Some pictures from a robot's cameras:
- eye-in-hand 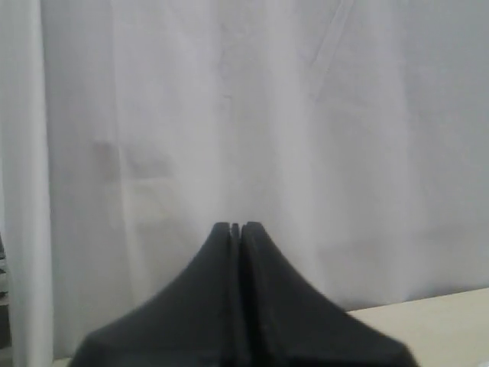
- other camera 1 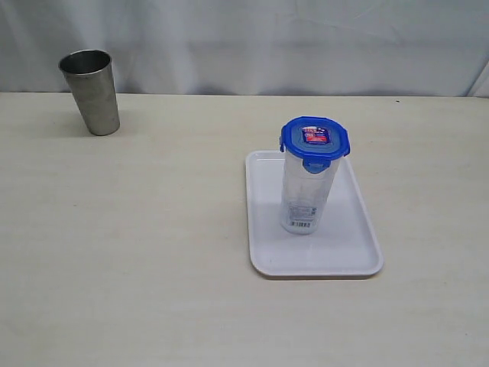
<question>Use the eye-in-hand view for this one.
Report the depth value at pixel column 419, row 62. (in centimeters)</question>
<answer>Approx. 69.2 cm</answer>
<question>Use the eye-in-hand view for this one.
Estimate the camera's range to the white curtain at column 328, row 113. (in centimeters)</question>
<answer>Approx. 67.8 cm</answer>
